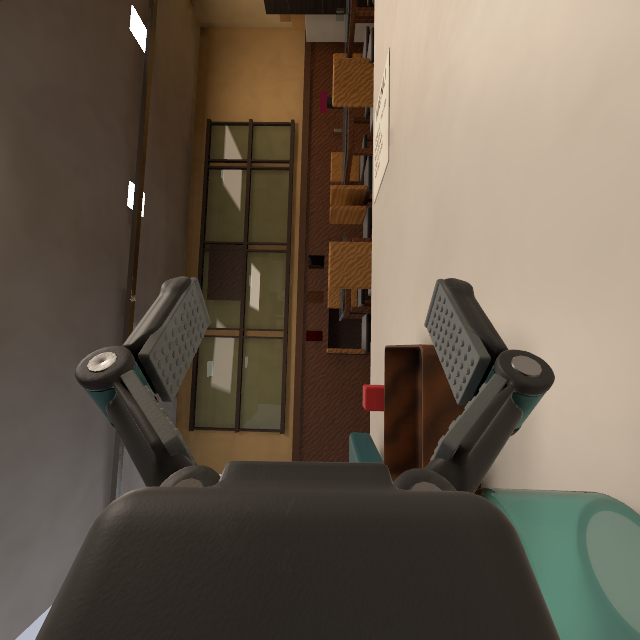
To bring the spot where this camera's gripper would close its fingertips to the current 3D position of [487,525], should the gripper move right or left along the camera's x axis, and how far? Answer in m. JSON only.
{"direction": "right", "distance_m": 0.027}

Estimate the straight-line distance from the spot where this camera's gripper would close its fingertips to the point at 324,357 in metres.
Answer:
4.885

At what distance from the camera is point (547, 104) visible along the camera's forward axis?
0.195 meters

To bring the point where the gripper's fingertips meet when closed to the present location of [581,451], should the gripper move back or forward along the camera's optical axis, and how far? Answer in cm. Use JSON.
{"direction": "forward", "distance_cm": 2.7}

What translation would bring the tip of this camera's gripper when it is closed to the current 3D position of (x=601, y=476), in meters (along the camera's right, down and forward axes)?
(0.136, 0.083, 0.015)

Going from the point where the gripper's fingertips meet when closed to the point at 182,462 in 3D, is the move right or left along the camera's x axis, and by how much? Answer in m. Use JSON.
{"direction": "left", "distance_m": 0.032}

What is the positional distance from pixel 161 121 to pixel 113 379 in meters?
5.470

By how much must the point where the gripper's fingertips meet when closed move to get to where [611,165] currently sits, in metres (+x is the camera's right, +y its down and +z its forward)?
(0.139, -0.065, 0.014)

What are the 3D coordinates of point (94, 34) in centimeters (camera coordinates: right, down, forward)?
(-219.6, -278.0, 308.0)

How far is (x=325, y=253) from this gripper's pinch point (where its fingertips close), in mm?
4635

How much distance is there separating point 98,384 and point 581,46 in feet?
0.895

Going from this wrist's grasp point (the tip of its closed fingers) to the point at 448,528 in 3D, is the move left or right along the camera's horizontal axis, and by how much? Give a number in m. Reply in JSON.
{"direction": "right", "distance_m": 0.021}

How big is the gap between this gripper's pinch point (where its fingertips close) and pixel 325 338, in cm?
443.3

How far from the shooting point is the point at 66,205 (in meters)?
2.798

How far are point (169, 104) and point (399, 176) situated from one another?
535.1 cm

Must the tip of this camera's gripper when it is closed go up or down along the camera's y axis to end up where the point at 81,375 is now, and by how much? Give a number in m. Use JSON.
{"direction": "down", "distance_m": 0.024}

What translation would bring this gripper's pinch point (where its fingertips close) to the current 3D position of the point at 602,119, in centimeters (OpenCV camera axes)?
(14.0, -9.0, 1.9)

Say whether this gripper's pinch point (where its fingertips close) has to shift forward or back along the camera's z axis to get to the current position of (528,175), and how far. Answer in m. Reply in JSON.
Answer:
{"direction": "forward", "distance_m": 0.076}

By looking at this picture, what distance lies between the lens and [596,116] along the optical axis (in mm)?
159

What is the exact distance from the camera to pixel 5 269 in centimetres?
228.2
